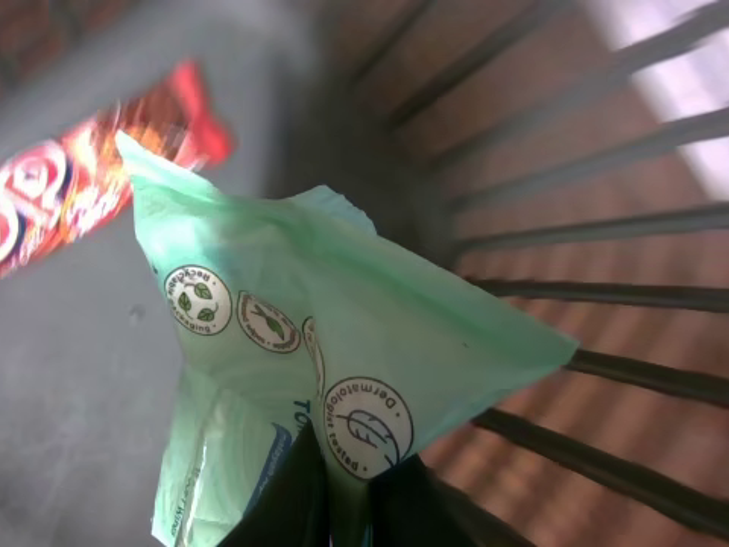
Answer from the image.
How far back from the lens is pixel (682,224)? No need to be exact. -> About 21cm from the camera.
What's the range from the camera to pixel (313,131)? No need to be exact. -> Depth: 30cm.
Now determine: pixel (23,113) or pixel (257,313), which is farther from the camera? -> It's pixel (23,113).
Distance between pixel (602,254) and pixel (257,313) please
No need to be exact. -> About 20cm, straight-line.
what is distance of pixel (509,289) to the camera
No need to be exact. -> 28cm from the camera.
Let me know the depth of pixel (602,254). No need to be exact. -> Pixel (602,254) sits about 24cm away.
